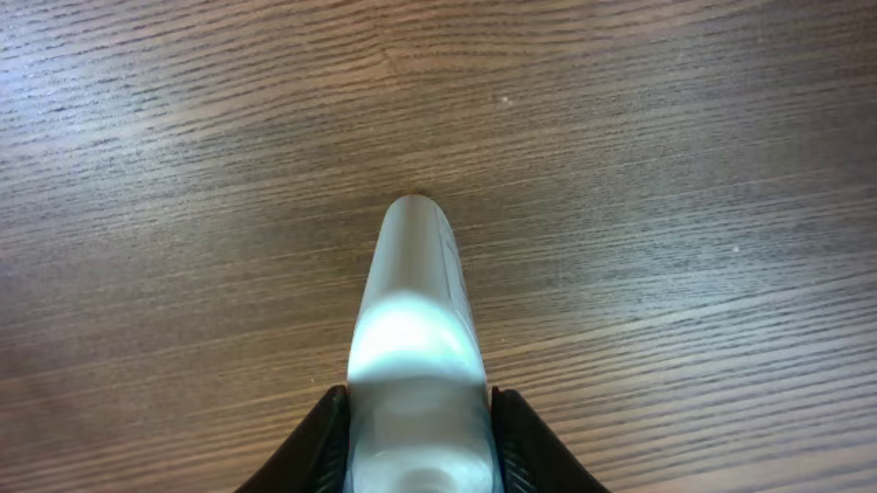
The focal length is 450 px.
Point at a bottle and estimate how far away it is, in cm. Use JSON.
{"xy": [421, 438], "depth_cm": 7.6}
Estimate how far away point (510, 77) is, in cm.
16.1
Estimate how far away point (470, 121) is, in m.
0.166
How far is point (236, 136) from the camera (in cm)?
16.4
